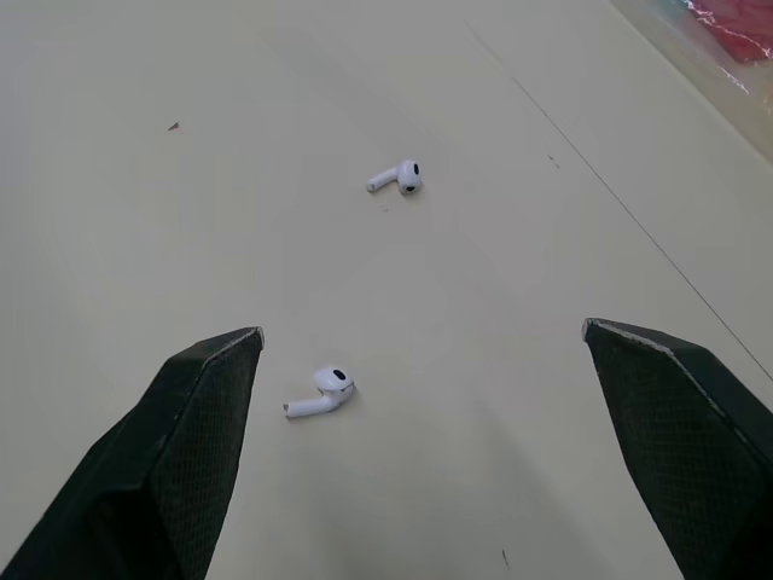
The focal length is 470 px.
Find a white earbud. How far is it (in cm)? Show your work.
Location: (336, 387)
Edges: (301, 416), (344, 374)
Apparent span = √((344 − 301)² + (416 − 374)²) = 60 px
True span ≈ 2.4 cm
Depth = focal length × true span ÷ apparent span = 470 × 2.4 ÷ 60 = 18.8 cm
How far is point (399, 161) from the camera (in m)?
0.267
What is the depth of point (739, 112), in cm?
36.8
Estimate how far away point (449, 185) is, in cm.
26.7
